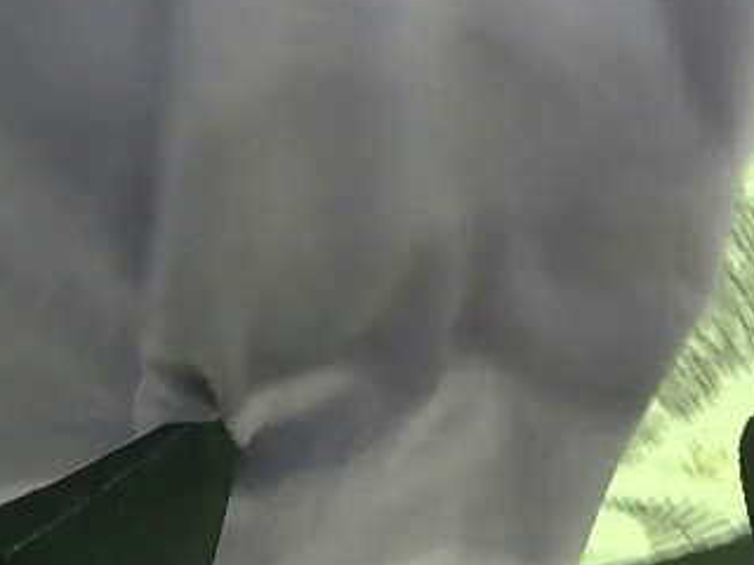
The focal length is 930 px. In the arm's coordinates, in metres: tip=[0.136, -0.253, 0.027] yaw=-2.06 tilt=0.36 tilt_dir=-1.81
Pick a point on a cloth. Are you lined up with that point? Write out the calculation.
Cloth: pixel (312, 95)
Where the gripper would land: (462, 394)
Error right in the image: about -0.017 m
Error up in the image: about 0.059 m
Image right, in the arm's axes = (cos(yaw), sin(yaw)) = (cos(-2.06), sin(-2.06)) = (-0.470, -0.883)
Image up, in the arm's axes = (-sin(yaw), cos(yaw)) = (0.883, -0.470)
Move = error right * image right + error up * image up = -0.017 * (-0.470, -0.883) + 0.059 * (0.883, -0.470) = (0.060, -0.013) m
New position = tip + move = (0.136, -0.253) + (0.060, -0.013) = (0.196, -0.266) m
Length of the move = sqrt(0.060^2 + (-0.013)^2) = 0.061 m
Lined up (within 0.02 m)? 0.061 >= 0.02, so no
